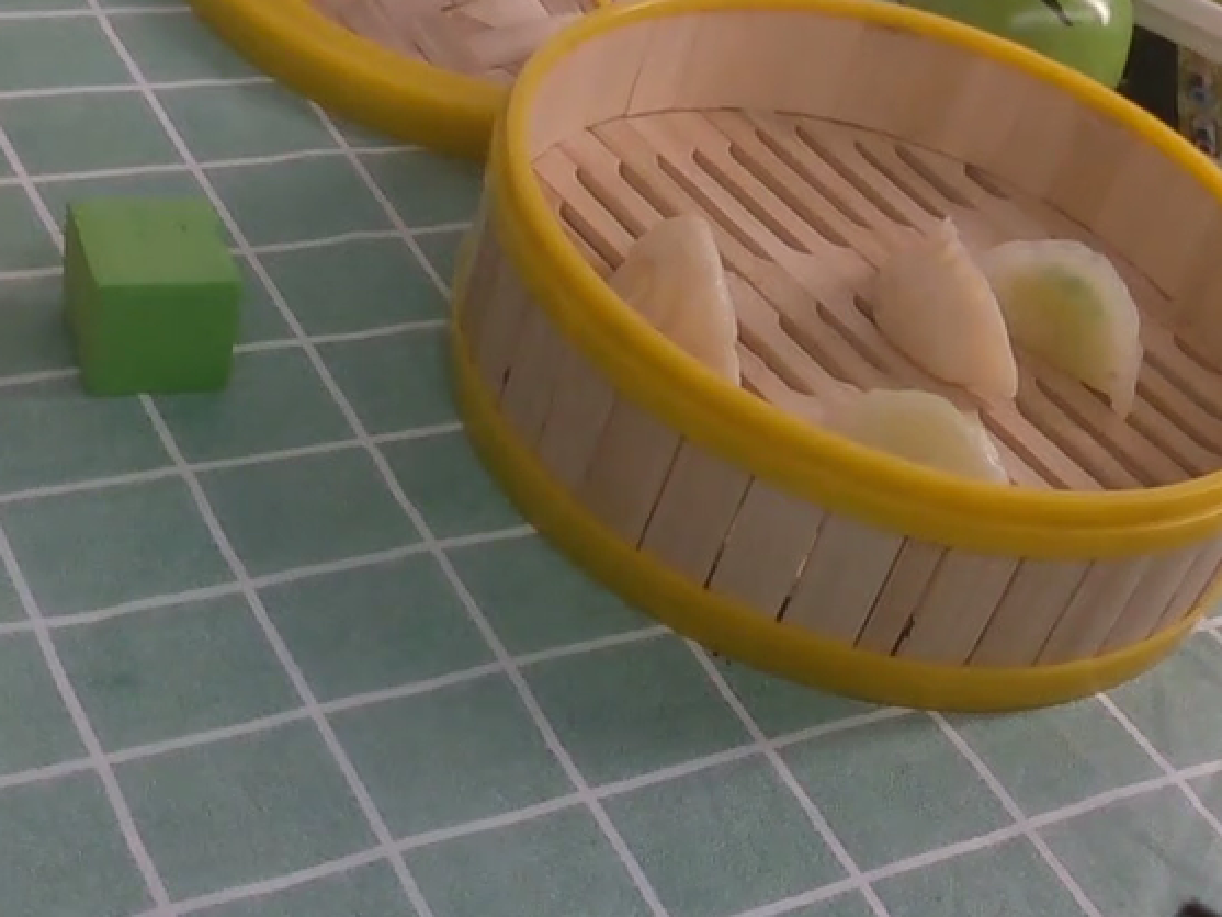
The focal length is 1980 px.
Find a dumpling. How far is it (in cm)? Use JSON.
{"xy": [1051, 277], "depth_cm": 54.4}
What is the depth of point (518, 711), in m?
0.45
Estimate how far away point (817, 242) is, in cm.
56.6
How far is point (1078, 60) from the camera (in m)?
0.64
